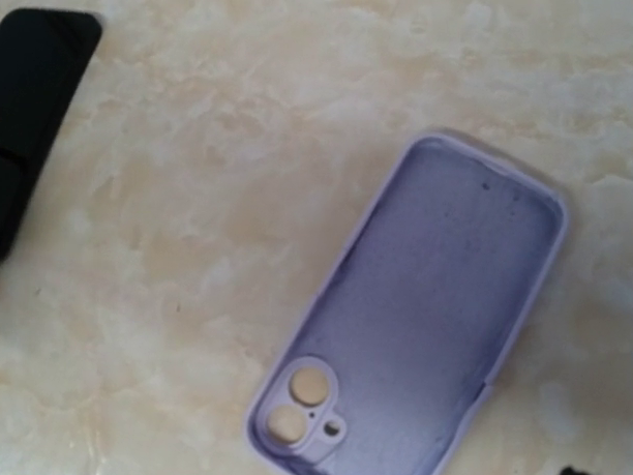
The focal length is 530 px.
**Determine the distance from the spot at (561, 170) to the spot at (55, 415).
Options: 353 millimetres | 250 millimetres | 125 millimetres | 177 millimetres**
250 millimetres

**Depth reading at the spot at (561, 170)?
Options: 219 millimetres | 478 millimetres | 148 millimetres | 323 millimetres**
219 millimetres

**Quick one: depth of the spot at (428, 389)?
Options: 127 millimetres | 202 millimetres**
202 millimetres

